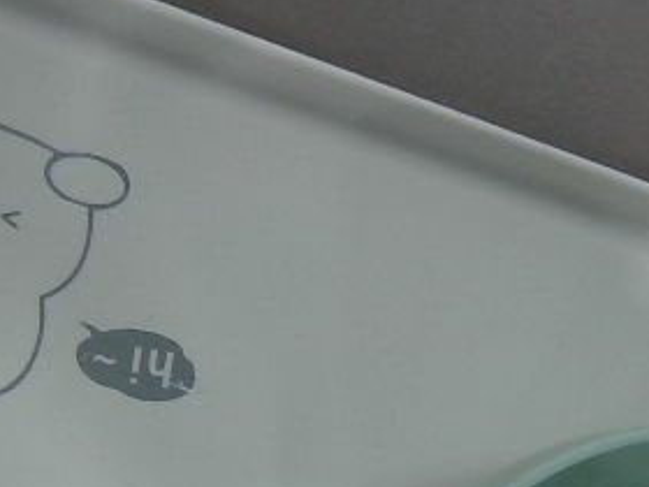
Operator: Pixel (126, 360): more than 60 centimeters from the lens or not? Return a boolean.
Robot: false
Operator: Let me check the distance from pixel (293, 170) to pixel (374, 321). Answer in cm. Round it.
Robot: 4 centimeters
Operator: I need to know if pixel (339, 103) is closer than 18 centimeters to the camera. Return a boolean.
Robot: false
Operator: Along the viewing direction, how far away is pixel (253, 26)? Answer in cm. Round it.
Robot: 26 centimeters
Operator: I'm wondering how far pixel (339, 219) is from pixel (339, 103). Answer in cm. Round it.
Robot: 3 centimeters
